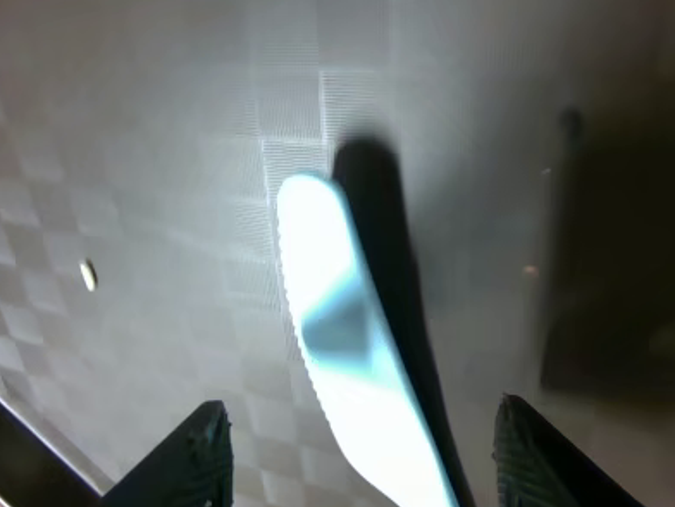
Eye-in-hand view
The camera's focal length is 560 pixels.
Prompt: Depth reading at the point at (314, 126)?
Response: ~9.8 cm.

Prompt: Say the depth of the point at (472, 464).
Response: ~11.9 cm.

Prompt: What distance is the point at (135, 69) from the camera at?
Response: ~10.6 cm.

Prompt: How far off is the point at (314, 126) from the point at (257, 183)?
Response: ~1.7 cm.

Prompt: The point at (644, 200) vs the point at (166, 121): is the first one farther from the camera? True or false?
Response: False.

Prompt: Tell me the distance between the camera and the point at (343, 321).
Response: ~10.9 cm.

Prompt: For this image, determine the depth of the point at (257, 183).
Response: ~10.7 cm.

